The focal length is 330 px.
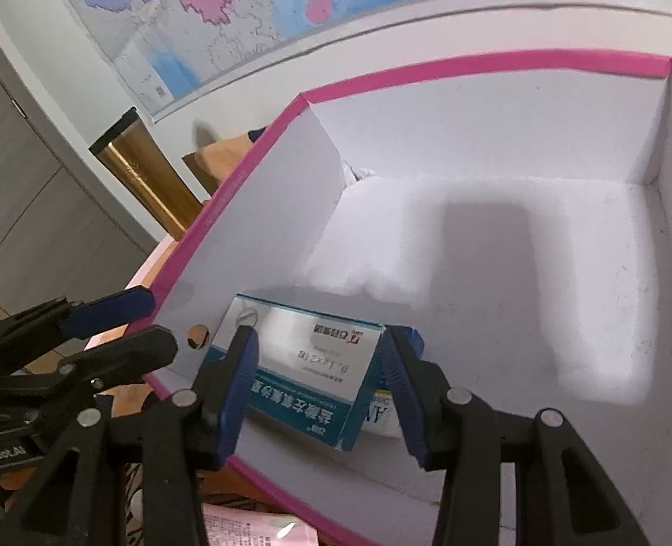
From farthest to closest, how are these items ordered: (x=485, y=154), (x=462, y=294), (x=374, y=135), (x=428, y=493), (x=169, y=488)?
(x=374, y=135), (x=485, y=154), (x=462, y=294), (x=428, y=493), (x=169, y=488)

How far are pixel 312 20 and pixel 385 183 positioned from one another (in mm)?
175

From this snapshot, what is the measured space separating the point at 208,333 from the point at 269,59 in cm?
29.7

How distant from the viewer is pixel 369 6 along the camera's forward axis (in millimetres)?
208

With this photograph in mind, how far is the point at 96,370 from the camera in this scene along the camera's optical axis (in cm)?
9.6

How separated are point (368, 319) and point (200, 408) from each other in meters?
0.156

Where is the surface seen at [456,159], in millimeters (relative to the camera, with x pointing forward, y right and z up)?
(238, 96, 88)

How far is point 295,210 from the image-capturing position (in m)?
0.262

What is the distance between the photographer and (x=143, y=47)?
1.203ft

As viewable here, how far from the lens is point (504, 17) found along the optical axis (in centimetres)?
16.3

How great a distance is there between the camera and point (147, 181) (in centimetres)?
37.2

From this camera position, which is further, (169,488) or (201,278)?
(201,278)

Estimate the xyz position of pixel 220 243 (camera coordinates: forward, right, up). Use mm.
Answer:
(210, -77, 19)

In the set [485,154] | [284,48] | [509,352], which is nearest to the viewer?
[509,352]

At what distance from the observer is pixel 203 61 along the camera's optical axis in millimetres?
351

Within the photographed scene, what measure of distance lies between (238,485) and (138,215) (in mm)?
1342

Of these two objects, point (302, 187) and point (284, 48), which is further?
point (284, 48)

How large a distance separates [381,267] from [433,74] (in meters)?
0.142

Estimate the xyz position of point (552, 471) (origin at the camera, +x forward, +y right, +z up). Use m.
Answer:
(0.049, 0.047, -0.043)

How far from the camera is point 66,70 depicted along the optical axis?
545 millimetres

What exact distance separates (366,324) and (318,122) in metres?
0.188

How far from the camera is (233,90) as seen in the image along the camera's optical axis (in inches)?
14.94

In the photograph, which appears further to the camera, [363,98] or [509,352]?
[363,98]
